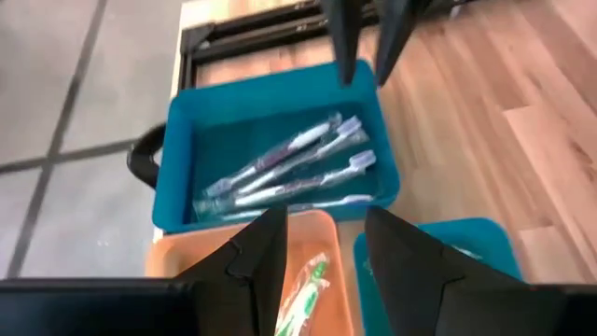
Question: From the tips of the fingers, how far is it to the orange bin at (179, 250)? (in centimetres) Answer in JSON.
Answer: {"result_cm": 26.1}

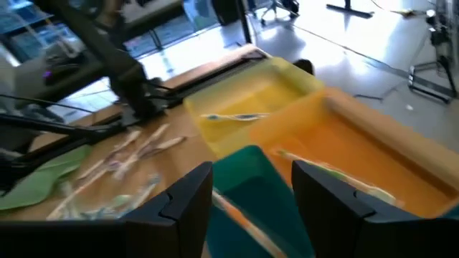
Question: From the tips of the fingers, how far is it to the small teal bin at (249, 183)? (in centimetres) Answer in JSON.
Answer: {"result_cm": 29.9}

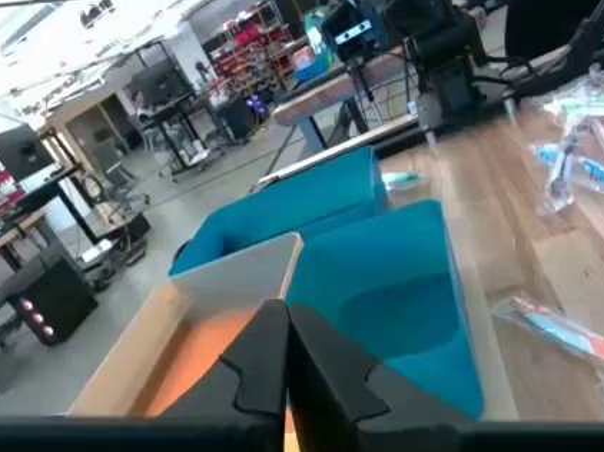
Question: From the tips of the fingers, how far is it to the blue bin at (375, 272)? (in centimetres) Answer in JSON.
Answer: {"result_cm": 32.9}

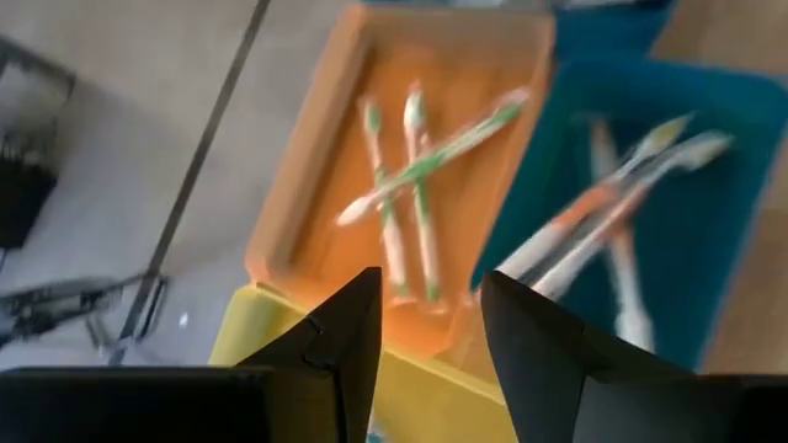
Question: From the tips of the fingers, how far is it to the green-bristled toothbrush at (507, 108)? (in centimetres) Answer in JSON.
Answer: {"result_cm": 26.2}

